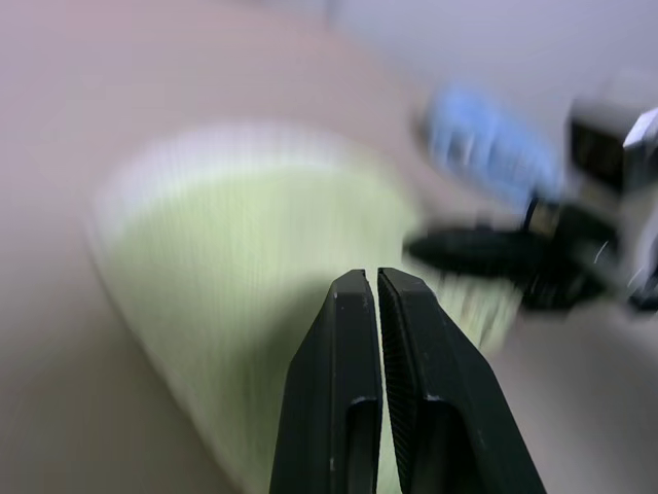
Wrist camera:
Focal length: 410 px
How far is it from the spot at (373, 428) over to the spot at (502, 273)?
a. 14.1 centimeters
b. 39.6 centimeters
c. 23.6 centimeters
a. 14.1 centimeters
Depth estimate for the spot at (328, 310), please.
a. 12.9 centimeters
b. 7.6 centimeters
b. 7.6 centimeters
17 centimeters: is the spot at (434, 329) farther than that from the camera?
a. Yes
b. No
b. No
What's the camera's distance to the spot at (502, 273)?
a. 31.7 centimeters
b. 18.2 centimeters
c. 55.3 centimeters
b. 18.2 centimeters
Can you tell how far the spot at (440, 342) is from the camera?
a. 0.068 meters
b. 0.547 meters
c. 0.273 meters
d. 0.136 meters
a. 0.068 meters
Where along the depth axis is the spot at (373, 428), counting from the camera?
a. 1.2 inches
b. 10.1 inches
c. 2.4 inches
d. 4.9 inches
c. 2.4 inches
